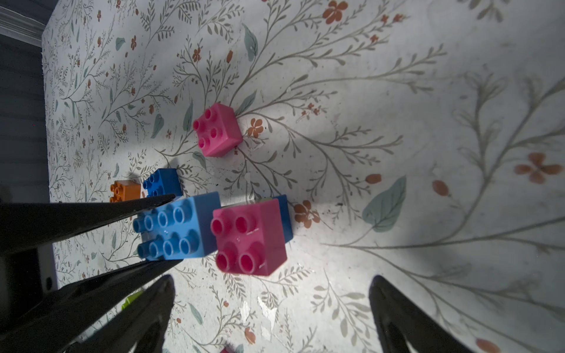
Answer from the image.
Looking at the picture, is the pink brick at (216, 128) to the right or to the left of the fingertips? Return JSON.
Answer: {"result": "left"}
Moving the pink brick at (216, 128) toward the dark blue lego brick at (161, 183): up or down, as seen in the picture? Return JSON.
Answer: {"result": "down"}
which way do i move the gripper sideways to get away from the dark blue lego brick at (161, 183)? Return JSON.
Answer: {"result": "right"}
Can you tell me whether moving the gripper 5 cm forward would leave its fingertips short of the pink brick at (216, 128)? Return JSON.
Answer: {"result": true}
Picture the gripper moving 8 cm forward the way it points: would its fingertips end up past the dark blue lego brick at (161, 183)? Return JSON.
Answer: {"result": false}
